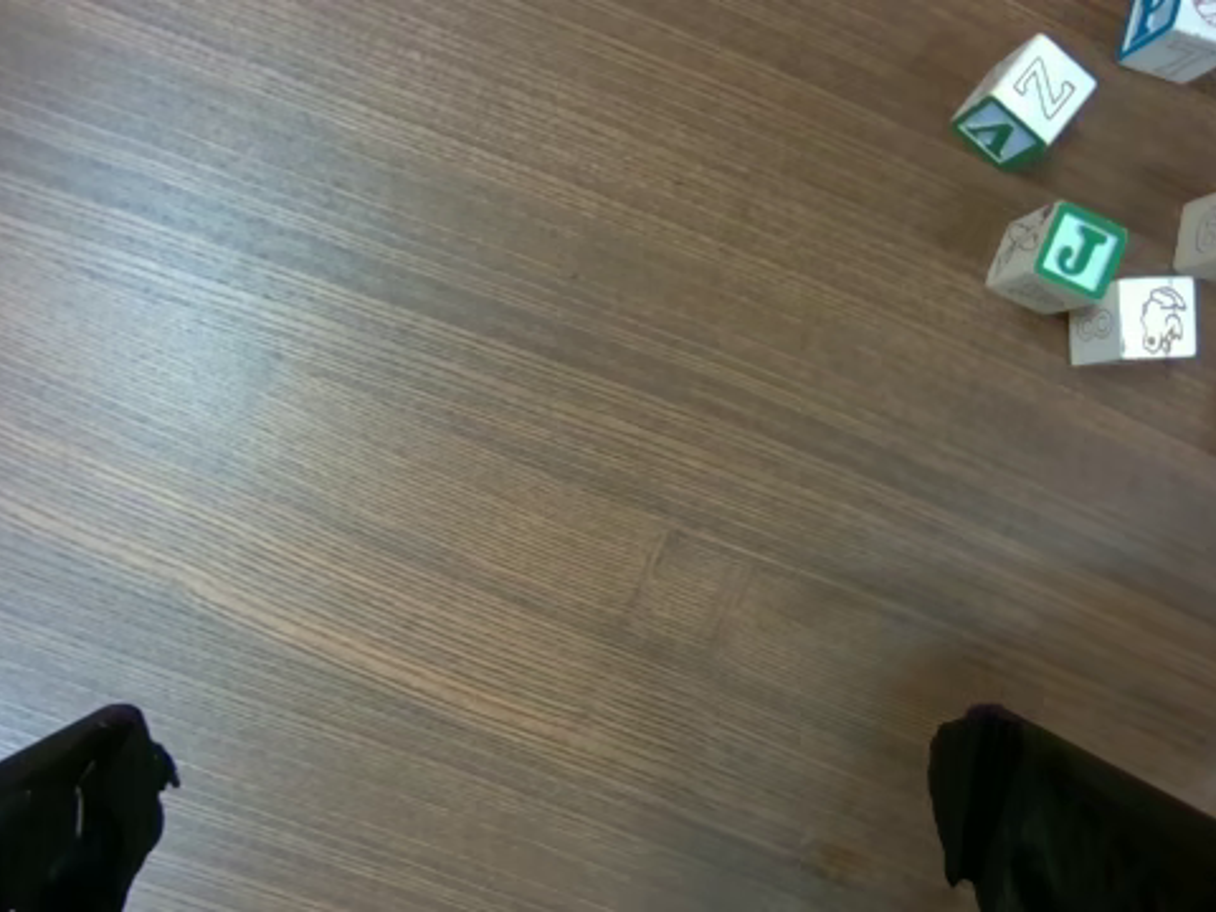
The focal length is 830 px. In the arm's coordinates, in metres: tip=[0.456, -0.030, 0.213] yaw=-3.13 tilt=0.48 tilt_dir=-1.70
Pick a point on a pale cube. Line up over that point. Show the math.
Pale cube: at (1141, 325)
Spot straight below the gripper: (514, 554)
Offset right in the picture ≈ 0.235 m
Offset up in the picture ≈ 0.089 m
Picture right, in the arm's axes = (cos(yaw), sin(yaw)) = (cos(-3.13), sin(-3.13)) = (-1.000, -0.012)
Picture up, in the arm's axes = (-sin(yaw), cos(yaw)) = (0.012, -1.000)
Move = offset right * picture right + offset up * picture up = 0.235 * (-1.000, -0.012) + 0.089 * (0.012, -1.000) = (-0.234, -0.092) m
New position = tip + move = (0.456, -0.030) + (-0.234, -0.092) = (0.222, -0.122) m
Distance to move = sqrt((-0.234)^2 + (-0.092)^2) = 0.251 m
Lined up already (within 0.02 m)? 0.251 >= 0.02, so no
